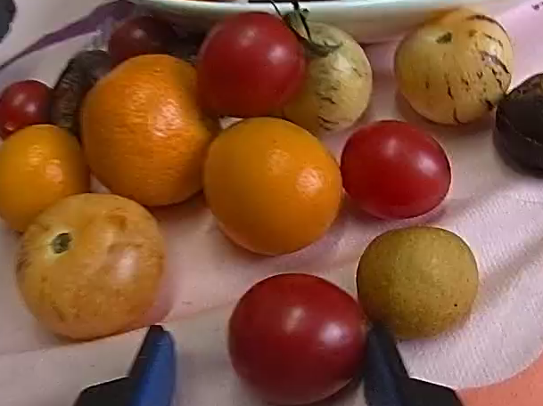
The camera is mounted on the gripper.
Relative to the camera, the white oval plate at <383, 3> sits at a depth of 169 mm.
The 3D distance between the tan round fruit at <418, 280> and the white oval plate at <383, 3> comes to 97 mm.
In the depth comparison of the small orange at <269, 179> and the tan round fruit at <418, 280>, the closer one is the tan round fruit.
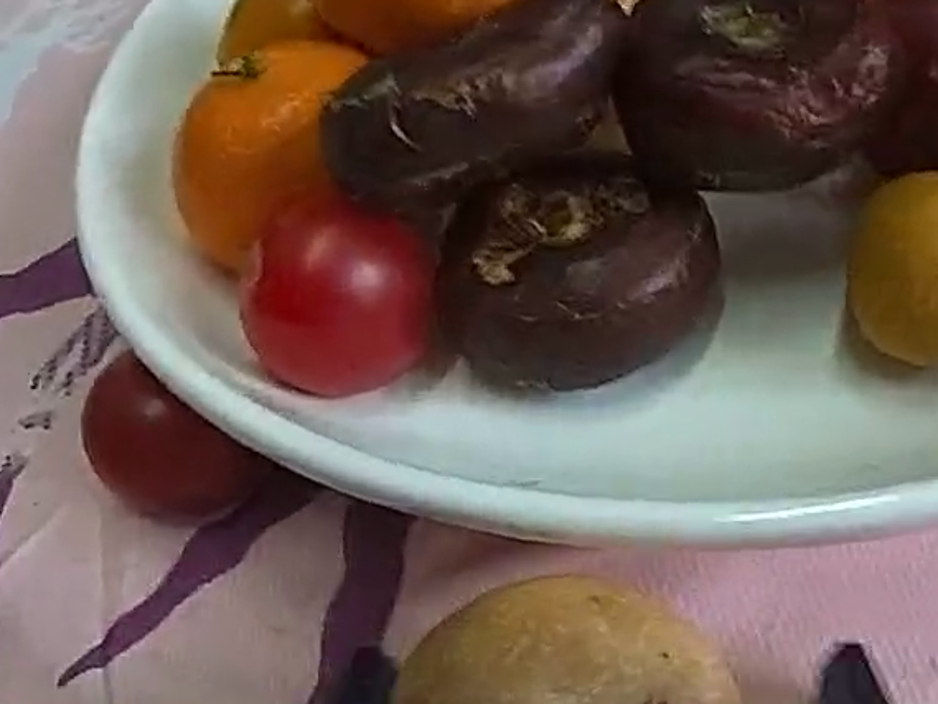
Relative to the camera, the red tomato at <338, 284> sits at a depth of 136 mm.
The 3D distance between the white plate at <769, 432> and the red tomato at <338, 284> comes to 63 mm.
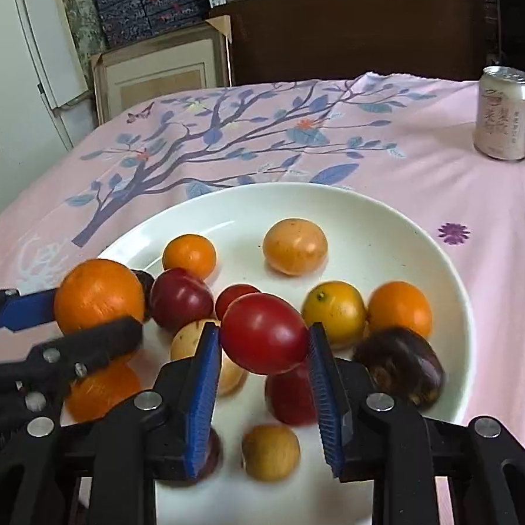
Relative to the camera, the can at <505, 89> sits at a depth of 271 mm.
The 3D distance between the can at <505, 89> and the white oval plate at <234, 521> comes to 395 mm.
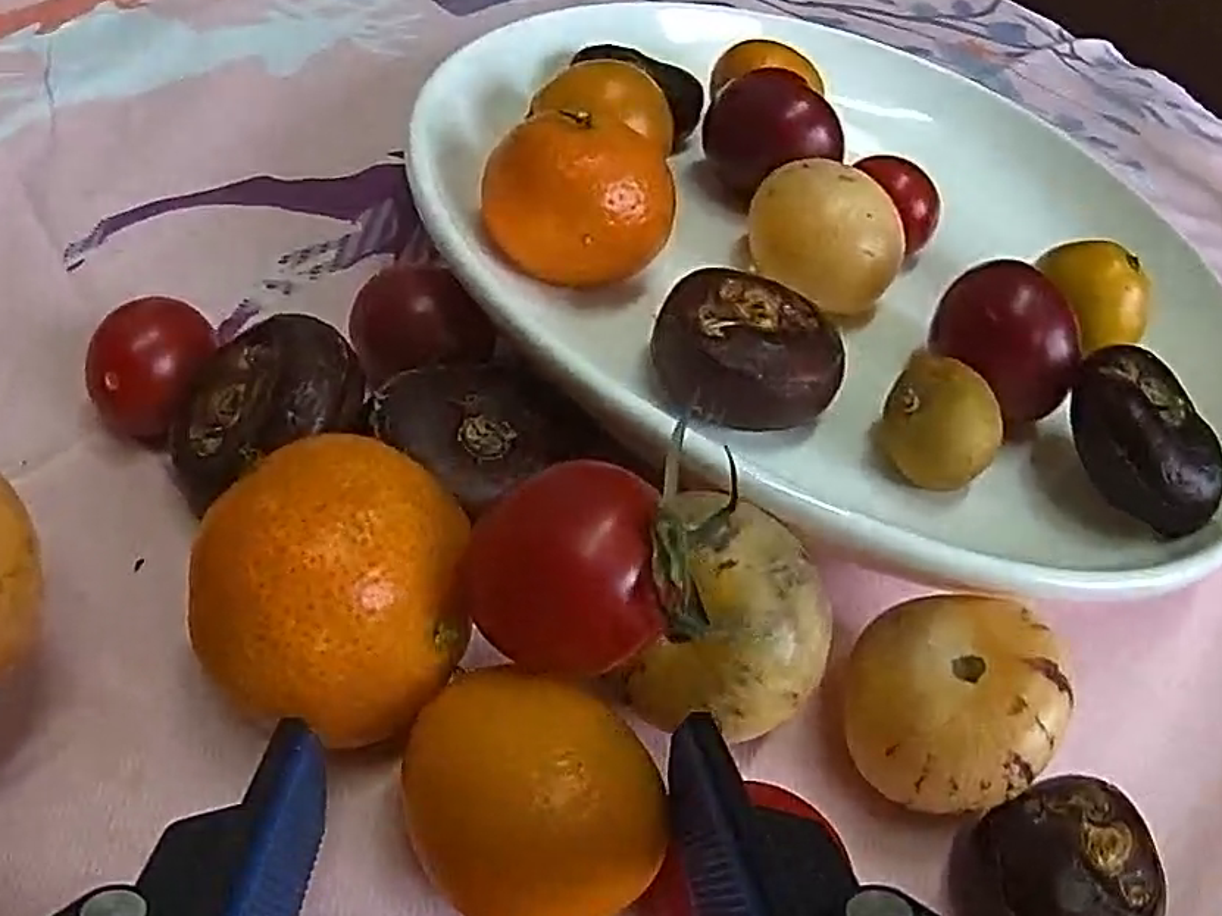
Relative to the camera, the red tomato at <555, 575> sits at a depth of 115 mm.
The 3D distance between the red tomato at <555, 575> and the small orange at <571, 197> comes to 106 mm.
